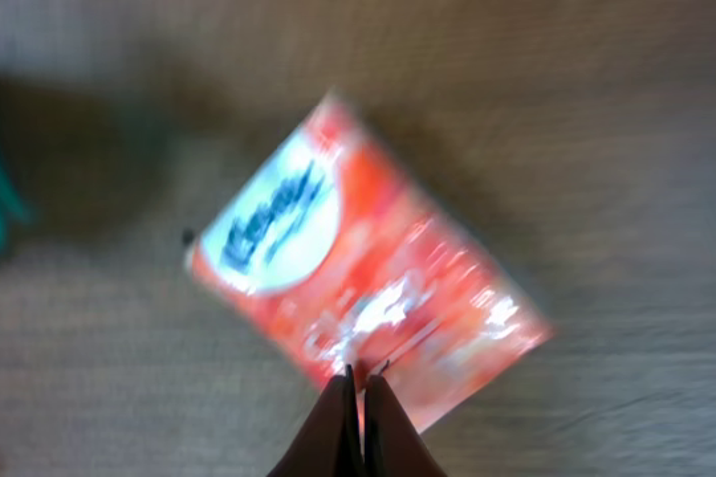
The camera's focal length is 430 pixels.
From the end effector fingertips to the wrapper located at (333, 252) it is 0.03 meters.
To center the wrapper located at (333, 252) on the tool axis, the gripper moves 0.01 meters to the left and 0.03 meters up.
